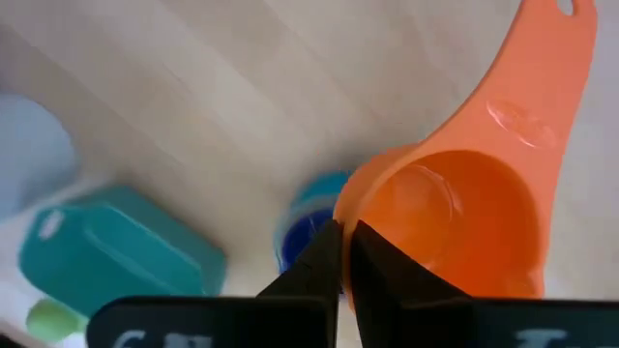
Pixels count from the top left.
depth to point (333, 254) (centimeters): 7.7
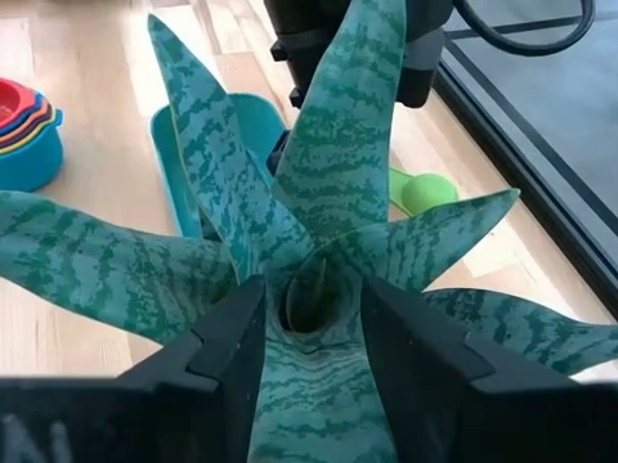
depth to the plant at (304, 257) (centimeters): 15.6
